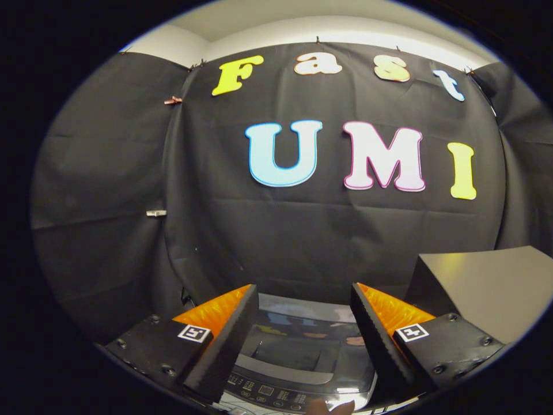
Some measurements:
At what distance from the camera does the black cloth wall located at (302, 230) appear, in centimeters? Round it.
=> 76 centimeters
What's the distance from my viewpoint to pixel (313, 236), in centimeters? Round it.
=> 75 centimeters
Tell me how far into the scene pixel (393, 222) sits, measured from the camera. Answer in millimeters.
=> 650 millimeters
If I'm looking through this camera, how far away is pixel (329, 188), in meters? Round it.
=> 0.72 meters
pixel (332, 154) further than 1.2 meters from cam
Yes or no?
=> no
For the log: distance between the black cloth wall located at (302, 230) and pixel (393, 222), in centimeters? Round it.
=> 38 centimeters
